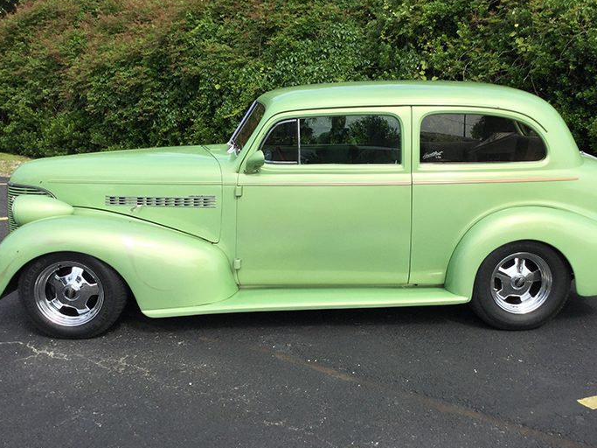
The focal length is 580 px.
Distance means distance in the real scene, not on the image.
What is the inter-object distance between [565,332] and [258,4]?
8250mm

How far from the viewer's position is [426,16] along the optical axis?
334 inches

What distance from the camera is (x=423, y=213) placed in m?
4.30

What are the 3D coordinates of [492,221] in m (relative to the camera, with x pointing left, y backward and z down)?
(-1.42, -4.22, -0.02)

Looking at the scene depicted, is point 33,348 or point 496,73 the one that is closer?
point 33,348

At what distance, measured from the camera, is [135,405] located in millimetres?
3353

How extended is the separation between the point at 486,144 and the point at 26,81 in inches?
506

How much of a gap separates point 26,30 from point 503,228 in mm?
14463

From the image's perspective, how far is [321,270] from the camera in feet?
14.4

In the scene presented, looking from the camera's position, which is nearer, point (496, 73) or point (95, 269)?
point (95, 269)

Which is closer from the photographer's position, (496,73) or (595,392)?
(595,392)

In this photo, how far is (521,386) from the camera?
3.53 m

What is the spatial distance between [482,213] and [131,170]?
2.64 meters

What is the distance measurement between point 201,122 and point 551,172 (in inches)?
294

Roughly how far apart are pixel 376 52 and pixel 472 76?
190 centimetres

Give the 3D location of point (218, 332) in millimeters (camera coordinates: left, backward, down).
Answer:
(590, -4343, 809)

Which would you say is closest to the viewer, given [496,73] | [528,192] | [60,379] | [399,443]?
[399,443]

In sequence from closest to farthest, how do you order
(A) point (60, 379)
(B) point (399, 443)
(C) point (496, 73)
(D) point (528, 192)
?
1. (B) point (399, 443)
2. (A) point (60, 379)
3. (D) point (528, 192)
4. (C) point (496, 73)

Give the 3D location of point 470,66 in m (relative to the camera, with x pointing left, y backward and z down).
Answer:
(-2.43, -8.15, -2.23)

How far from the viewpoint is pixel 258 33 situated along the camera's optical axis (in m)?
10.4

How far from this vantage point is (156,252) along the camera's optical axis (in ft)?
13.4

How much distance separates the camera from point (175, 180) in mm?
4296

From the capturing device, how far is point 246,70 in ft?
32.7
